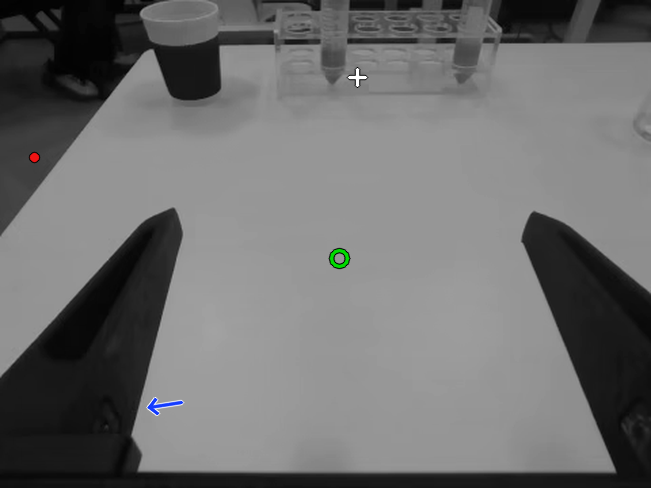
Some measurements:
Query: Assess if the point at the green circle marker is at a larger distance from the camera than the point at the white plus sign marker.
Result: No.
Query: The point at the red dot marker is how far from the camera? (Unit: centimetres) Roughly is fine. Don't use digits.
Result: One hundred seventy-one centimetres.
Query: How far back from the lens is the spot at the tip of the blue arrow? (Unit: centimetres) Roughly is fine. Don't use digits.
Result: Twenty-three centimetres.
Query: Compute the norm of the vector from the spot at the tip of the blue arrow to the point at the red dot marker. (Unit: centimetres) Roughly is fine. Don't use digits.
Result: One hundred eighty-six centimetres.
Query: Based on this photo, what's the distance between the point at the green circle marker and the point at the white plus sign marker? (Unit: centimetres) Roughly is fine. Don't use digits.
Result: Twenty-nine centimetres.
